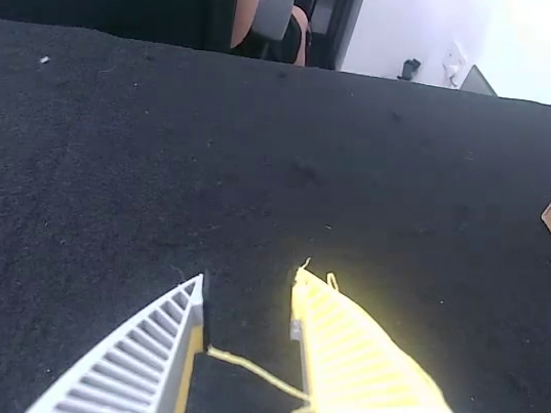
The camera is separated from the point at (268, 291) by 244 mm.
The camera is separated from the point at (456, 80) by 1589 mm.
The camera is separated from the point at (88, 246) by 242 mm.
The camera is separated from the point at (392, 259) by 277 mm.
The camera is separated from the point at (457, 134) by 391 mm.
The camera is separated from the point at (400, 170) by 341 mm.
